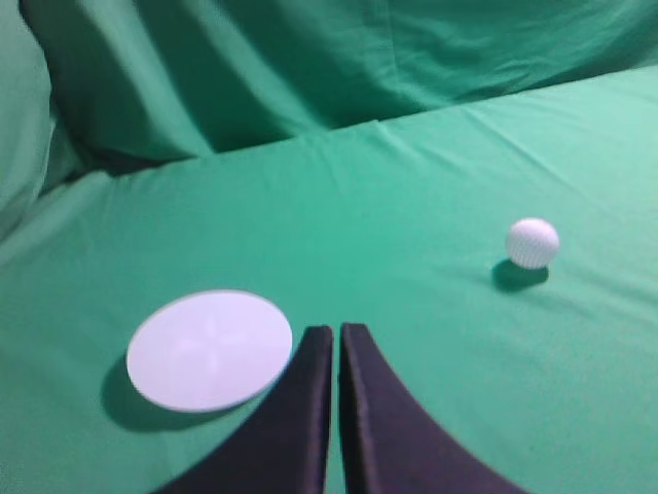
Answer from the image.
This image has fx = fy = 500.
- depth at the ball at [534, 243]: 39.3 cm
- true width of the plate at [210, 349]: 11.7 cm
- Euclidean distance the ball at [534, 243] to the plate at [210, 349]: 25.9 cm
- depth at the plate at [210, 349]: 37.3 cm
